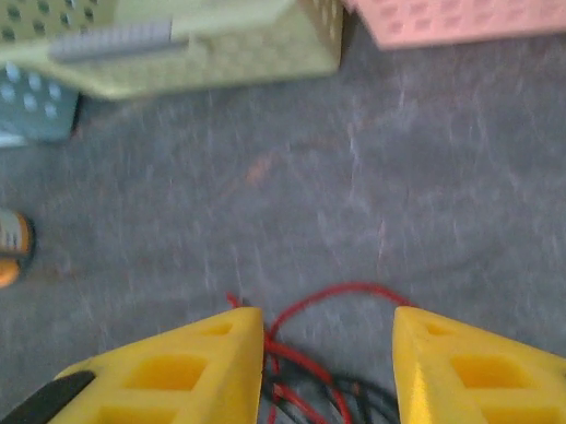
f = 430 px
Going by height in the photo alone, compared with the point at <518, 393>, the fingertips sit higher.
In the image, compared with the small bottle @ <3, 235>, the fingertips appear lower.
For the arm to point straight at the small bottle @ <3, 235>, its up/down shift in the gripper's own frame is 3.8 inches down.
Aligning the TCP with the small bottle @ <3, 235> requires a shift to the left.
